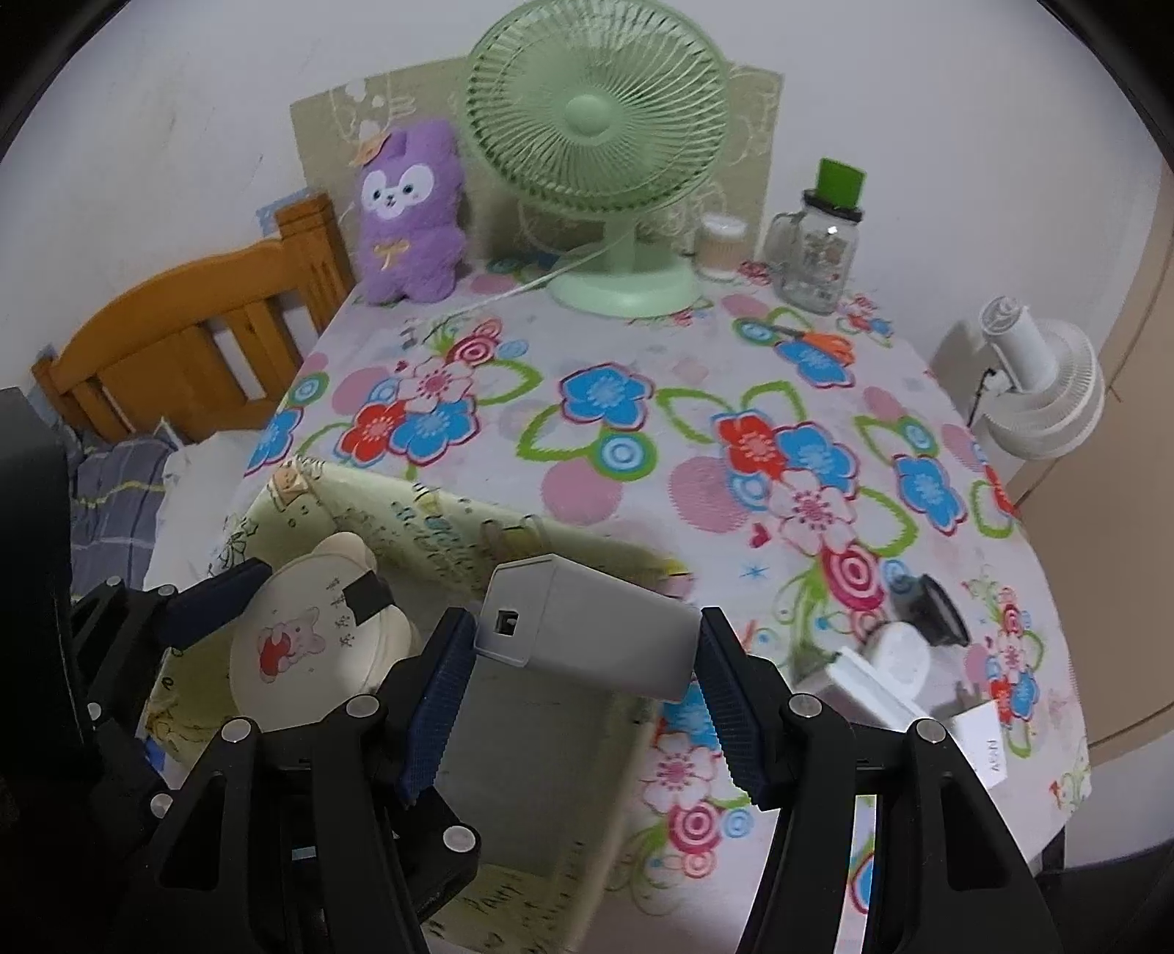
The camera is ten inches above the tabletop.
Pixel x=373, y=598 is five inches above the tabletop.
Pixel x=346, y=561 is four inches above the tabletop.
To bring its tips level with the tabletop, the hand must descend five inches.
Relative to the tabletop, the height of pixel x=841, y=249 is four inches.
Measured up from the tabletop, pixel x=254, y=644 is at four inches.
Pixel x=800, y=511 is zero inches above the tabletop.
